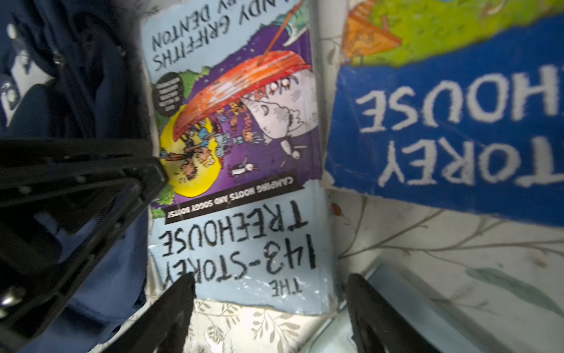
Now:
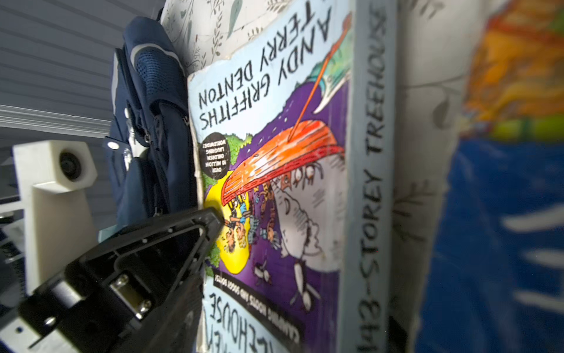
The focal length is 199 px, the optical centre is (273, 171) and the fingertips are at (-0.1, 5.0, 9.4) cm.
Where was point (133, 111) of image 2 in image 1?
[29, 27]
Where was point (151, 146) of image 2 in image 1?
[63, 72]
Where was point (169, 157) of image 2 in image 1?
[103, 77]
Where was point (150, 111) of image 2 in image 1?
[72, 25]
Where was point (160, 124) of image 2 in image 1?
[93, 38]
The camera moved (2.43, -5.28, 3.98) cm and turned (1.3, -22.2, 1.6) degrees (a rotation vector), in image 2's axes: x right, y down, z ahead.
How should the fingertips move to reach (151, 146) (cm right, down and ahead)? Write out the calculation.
Same point in image 1: (63, 72)
Lens distortion: small, but non-square pixels can throw off triangulation
Depth ≈ 21.1 cm
Right of the camera ≈ -12.9 cm
Down from the camera ≈ -2.5 cm
From the fingertips = (right, down, depth) − fingertips = (-12.9, -2.5, 21.1) − (-0.1, 5.0, 9.4) = (-12.8, -7.5, 11.7) cm
Would closing now pinch that exact spot? no
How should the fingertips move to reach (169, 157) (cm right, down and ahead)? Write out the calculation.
Same point in image 1: (103, 77)
Lens distortion: small, but non-square pixels can throw off triangulation
Depth ≈ 19.3 cm
Right of the camera = (x − centre x) × depth / focal length = (169 − 273) × 19.3 / 199 = -10.1 cm
Down from the camera = (y − centre y) × depth / focal length = (157 − 171) × 19.3 / 199 = -1.4 cm
From the fingertips = (right, down, depth) − fingertips = (-10.1, -1.4, 19.3) − (-0.1, 5.0, 9.4) = (-10.0, -6.4, 9.9) cm
Would closing now pinch that exact spot? no
